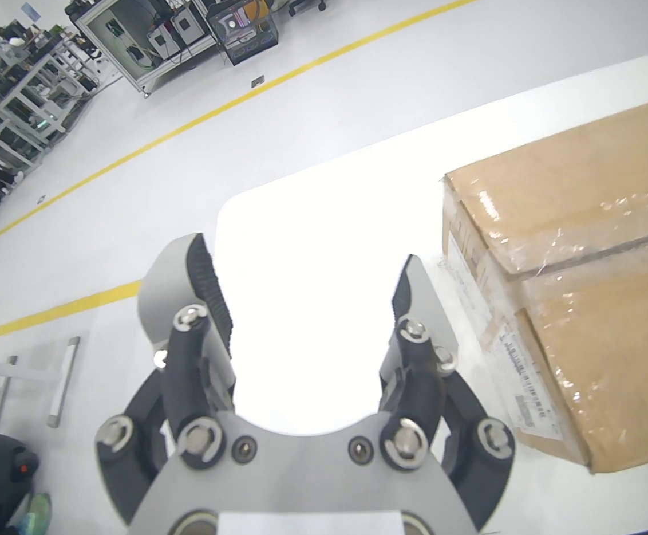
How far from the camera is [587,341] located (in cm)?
17.0

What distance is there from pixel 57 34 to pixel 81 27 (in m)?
2.107

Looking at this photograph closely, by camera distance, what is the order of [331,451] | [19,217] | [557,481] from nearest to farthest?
[331,451], [557,481], [19,217]

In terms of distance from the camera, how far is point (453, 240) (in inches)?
11.98

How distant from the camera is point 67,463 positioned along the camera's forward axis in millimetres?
1133

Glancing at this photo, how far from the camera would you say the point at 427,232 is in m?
0.427

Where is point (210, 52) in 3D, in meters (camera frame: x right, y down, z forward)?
(-1.271, -2.429, 2.834)

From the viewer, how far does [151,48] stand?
262.1 centimetres

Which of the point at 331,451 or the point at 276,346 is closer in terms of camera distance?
the point at 331,451

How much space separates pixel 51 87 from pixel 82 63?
62.1 cm

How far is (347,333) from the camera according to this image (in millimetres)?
400

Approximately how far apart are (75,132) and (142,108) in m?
1.521

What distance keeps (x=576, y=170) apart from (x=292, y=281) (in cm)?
37.3

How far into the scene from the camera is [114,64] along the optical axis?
250.6 cm

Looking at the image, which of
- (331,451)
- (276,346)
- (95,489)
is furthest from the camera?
(95,489)

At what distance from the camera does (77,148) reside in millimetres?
2990

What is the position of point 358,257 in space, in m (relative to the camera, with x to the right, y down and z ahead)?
(0.056, -0.016, 0.446)

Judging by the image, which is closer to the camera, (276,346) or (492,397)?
(492,397)

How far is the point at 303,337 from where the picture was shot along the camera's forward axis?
41.7 centimetres

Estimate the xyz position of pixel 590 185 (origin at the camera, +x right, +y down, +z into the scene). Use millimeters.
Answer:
(210, -64, 212)

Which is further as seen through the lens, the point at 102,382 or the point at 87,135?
the point at 87,135

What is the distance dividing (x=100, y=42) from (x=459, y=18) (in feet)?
10.786

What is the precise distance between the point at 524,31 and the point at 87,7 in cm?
364.8
